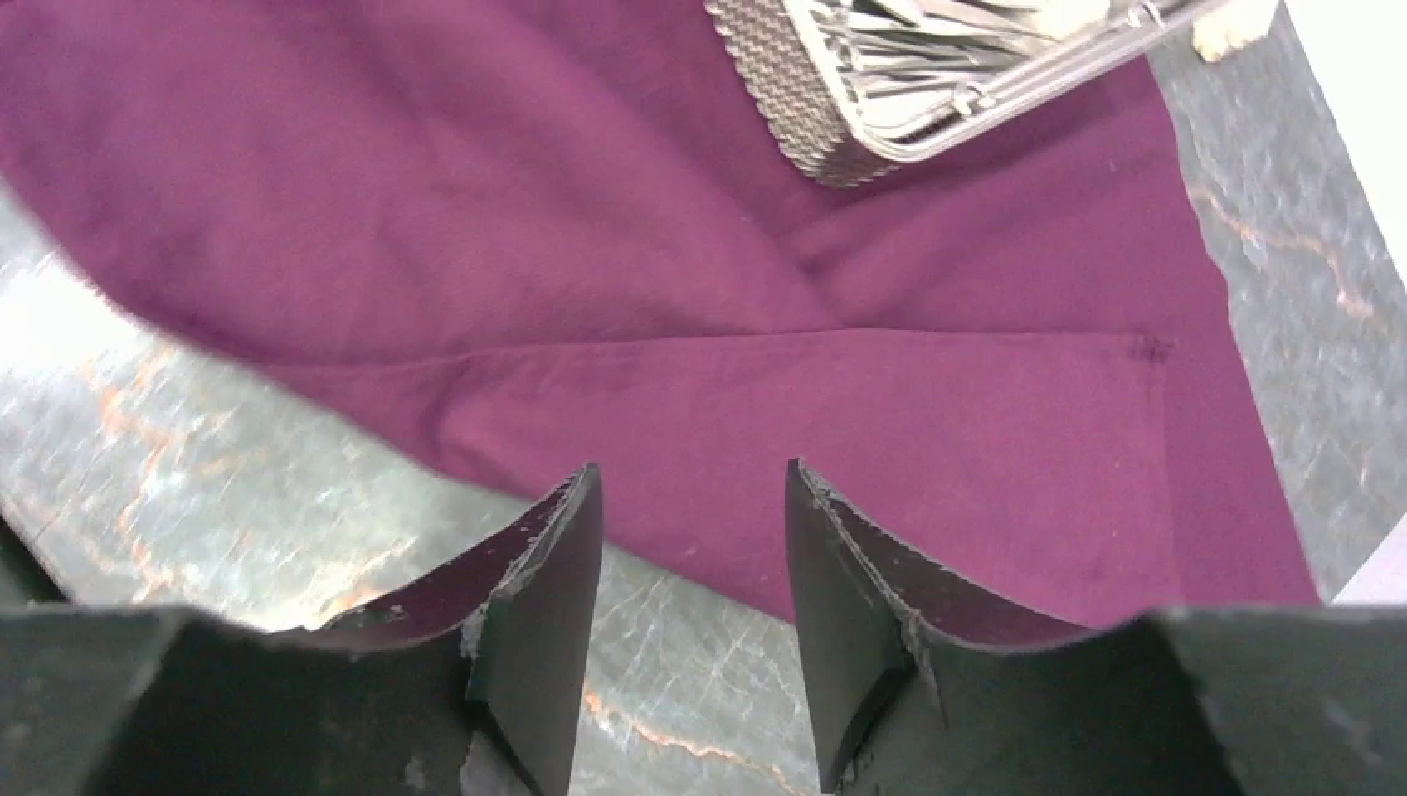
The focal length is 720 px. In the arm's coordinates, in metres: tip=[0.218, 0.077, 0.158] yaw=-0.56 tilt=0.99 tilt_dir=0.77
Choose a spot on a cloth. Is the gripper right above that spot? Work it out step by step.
Cloth: pixel (452, 203)
Spot straight below the gripper: (569, 463)
Offset right in the picture: about -0.048 m
Offset up in the picture: about 0.102 m
Picture right, in the arm's axes = (cos(yaw), sin(yaw)) = (cos(-0.56), sin(-0.56)) = (0.847, -0.531)
Picture up, in the arm's axes = (-sin(yaw), cos(yaw)) = (0.531, 0.847)
Move = offset right * picture right + offset up * picture up = -0.048 * (0.847, -0.531) + 0.102 * (0.531, 0.847) = (0.014, 0.112) m
Goal = tip + move = (0.218, 0.077) + (0.014, 0.112) = (0.232, 0.189) m
Length of the move = sqrt(0.014^2 + 0.112^2) = 0.113 m
Lined up (within 0.02 m)? 0.113 >= 0.02, so no
